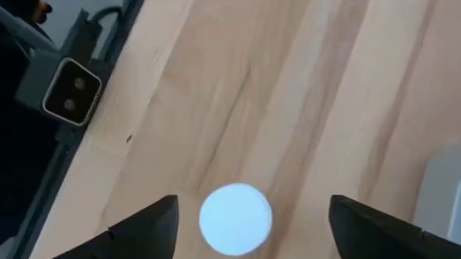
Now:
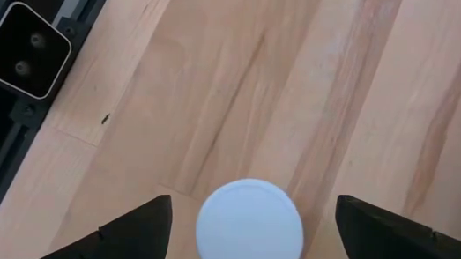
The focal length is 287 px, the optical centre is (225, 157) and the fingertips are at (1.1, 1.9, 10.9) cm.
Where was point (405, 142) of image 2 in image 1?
[357, 151]
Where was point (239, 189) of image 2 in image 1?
[228, 192]
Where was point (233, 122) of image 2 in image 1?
[227, 138]
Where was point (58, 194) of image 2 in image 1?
[96, 197]
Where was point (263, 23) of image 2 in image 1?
[248, 61]
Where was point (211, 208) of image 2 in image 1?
[209, 205]
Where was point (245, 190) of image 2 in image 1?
[232, 193]
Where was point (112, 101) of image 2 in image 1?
[133, 124]
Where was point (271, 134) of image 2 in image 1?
[256, 147]
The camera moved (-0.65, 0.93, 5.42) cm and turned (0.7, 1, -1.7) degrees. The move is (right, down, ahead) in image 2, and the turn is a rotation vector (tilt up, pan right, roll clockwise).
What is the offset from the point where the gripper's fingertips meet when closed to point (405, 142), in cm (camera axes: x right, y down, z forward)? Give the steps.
Match in image 1: (357, 151)
Lens distortion: small
With the camera's turn undone = (357, 151) rotated by (-0.7, -1, 1.7) degrees = (351, 158)
Shift in x = 351 - 405 = -54 px
Pixels from centre = 351 - 225 = 126 px
Depth = (focal length × move right - pixels from centre × move ahead) / shift = (287 × (-0.65) - 126 × 5.42) / (-54) = (-186.55 - 682.92) / (-54) = -869.47 / (-54) = 16.1 cm
Right of the camera = (x - centre x) × depth / focal length = (405 - 225) × 16.1 / 287 = 10.1 cm
Down from the camera = (y - centre y) × depth / focal length = (142 - 157) × 16.1 / 287 = -0.8 cm
From the fingertips = (right, down, depth) - fingertips = (10.1, -0.8, 16.1) - (1.1, 1.9, 10.9) = (9.0, -2.7, 5.2) cm
Is that point where the fingertips would close? no
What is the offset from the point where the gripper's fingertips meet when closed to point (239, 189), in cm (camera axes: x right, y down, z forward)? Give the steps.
Match in image 1: (228, 192)
Lens distortion: small
With the camera's turn undone = (228, 192) rotated by (-0.7, -1, 1.7) degrees = (222, 196)
Shift in x = 222 - 239 = -17 px
Pixels from centre = 222 - 225 = -3 px
Depth = (focal length × move right - pixels from centre × move ahead) / shift = (287 × (-0.65) - (-3) × 5.42) / (-17) = (-186.55 - (-16.26)) / (-17) = -170.29 / (-17) = 10.0 cm
Right of the camera = (x - centre x) × depth / focal length = (239 - 225) × 10.0 / 287 = 0.5 cm
Down from the camera = (y - centre y) × depth / focal length = (189 - 157) × 10.0 / 287 = 1.1 cm
From the fingertips = (right, down, depth) - fingertips = (0.5, 1.1, 10.0) - (1.1, 1.9, 10.9) = (-0.6, -0.8, -0.9) cm
Is that point where the fingertips would close? yes
